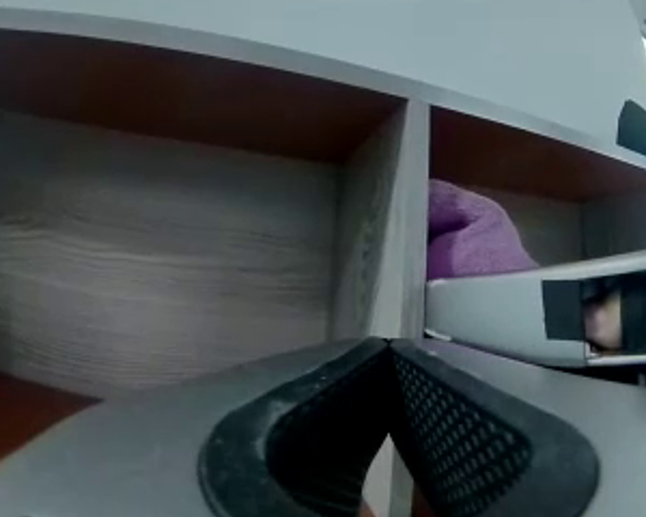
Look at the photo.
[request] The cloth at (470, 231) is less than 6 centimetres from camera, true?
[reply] No
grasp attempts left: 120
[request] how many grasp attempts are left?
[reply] 120 grasp attempts
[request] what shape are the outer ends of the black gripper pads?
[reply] The outer ends of the pads are rounded.
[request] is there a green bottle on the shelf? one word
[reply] No
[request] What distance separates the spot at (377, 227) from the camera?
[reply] In this image, the depth of the spot at (377, 227) is roughly 16.5 centimetres.
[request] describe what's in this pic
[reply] A gripper with black textured fingertips is in front of wood-grain shelf compartments, with a fuzzy purple cloth in the right one and the left one looking empty.
